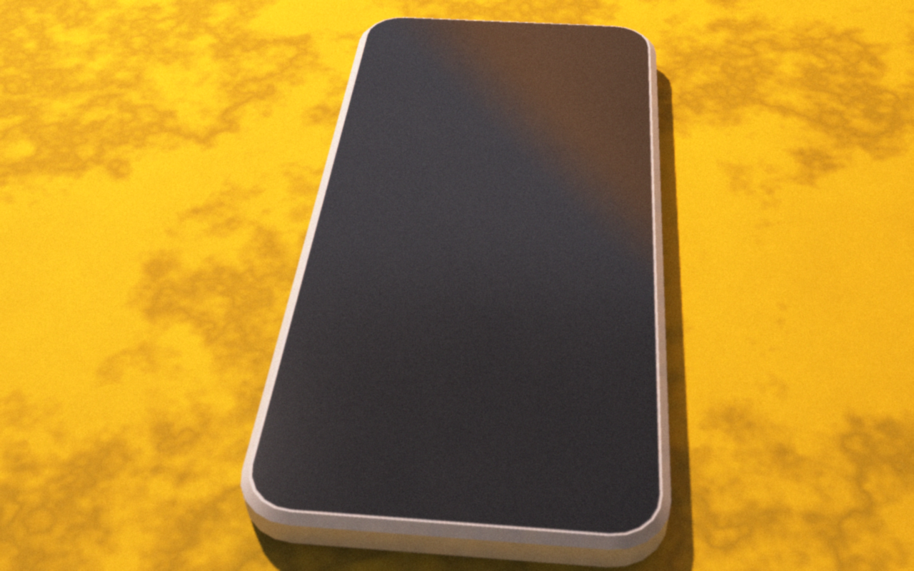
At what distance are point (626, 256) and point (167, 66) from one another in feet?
0.415

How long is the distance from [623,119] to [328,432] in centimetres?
10.0

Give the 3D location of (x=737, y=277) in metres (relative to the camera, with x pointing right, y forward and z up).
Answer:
(0.055, 0.231, 0.002)

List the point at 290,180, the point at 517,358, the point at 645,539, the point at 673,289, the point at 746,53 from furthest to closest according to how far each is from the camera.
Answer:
1. the point at 746,53
2. the point at 290,180
3. the point at 673,289
4. the point at 517,358
5. the point at 645,539

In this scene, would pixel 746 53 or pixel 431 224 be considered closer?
pixel 431 224

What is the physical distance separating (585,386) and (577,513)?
2.6cm

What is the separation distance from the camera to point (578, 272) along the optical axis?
0.221 meters

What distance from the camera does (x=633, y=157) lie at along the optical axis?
24.4cm

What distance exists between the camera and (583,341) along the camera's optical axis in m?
0.209

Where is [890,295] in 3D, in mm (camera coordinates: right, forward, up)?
(83, 227, -2)

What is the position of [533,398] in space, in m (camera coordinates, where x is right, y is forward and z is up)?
(0.013, 0.200, -0.019)

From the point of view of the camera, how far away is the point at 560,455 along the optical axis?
192 millimetres

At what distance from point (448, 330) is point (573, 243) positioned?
0.033m

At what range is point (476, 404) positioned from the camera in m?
0.199

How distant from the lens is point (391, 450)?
0.193 metres

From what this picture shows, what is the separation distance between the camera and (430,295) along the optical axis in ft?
0.713

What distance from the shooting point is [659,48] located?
0.937ft

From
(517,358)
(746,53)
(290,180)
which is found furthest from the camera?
(746,53)

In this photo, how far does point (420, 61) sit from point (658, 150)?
0.059 m

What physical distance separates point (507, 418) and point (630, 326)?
30mm

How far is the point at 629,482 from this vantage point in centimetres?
18.8

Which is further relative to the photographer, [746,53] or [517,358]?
[746,53]
